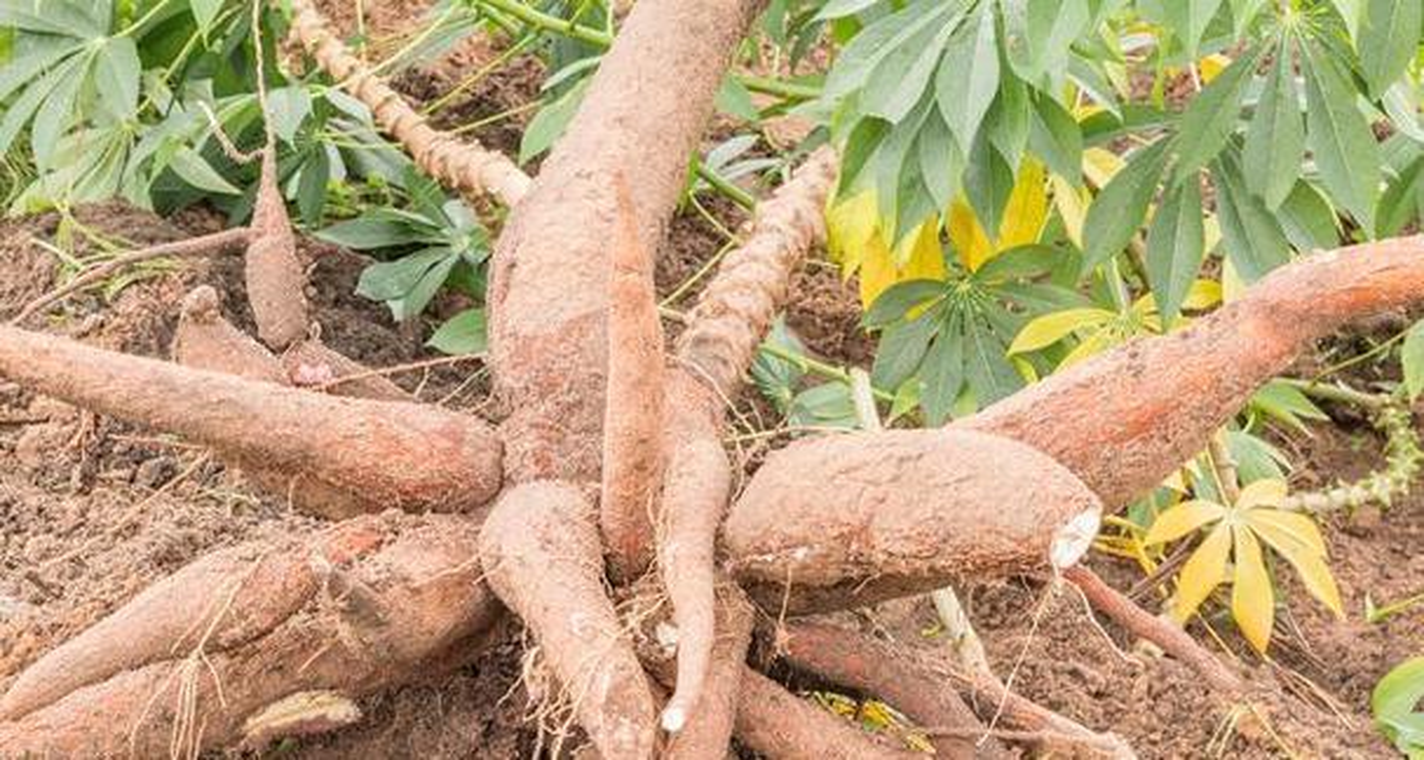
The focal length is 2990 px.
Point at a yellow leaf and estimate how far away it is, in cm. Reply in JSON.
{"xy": [1251, 592], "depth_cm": 222.1}
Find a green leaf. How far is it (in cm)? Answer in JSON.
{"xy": [1340, 137], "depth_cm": 201.3}
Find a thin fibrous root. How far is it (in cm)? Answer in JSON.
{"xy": [632, 402], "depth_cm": 171.9}
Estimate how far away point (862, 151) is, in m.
2.073
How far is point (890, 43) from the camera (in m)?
1.995
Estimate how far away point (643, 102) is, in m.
2.023
